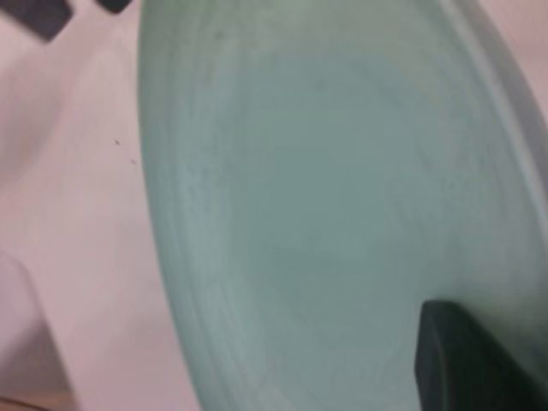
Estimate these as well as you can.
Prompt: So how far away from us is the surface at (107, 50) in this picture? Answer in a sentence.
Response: I'd estimate 47.7 centimeters.

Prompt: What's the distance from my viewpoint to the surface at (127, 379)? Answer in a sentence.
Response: That's 38.1 centimeters.

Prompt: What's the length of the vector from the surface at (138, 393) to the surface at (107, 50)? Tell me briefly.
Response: 29.9 centimeters or so.

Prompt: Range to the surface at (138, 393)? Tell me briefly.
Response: Estimated at 37.4 centimeters.

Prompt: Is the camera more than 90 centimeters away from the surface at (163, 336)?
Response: nope

